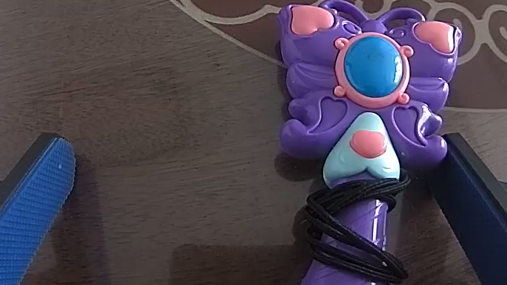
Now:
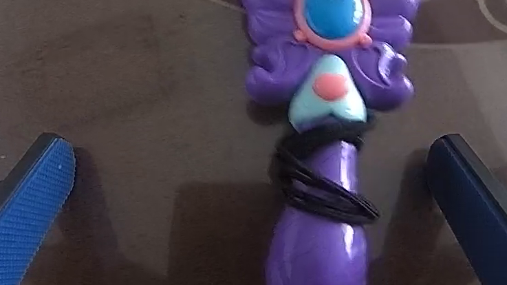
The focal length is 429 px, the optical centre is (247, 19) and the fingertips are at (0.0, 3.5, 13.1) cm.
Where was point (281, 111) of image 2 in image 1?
[315, 165]
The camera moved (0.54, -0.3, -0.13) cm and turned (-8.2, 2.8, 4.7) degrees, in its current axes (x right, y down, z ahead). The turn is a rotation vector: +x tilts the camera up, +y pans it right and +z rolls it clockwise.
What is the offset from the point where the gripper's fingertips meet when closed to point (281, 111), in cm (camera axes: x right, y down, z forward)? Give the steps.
In image 1: (315, 165)
Lens distortion: too large to triangulate
Estimated depth ~ 11.8 cm
Right of the camera = (x - centre x) * depth / focal length = (281 - 247) * 11.8 / 429 = 0.9 cm
Down from the camera = (y - centre y) * depth / focal length = (111 - 19) * 11.8 / 429 = 2.5 cm
From the fingertips = (right, down, depth) - fingertips = (0.9, 2.5, 11.8) - (0.0, 3.5, 13.1) = (0.9, -1.0, -1.3) cm
Between the fingers? maybe
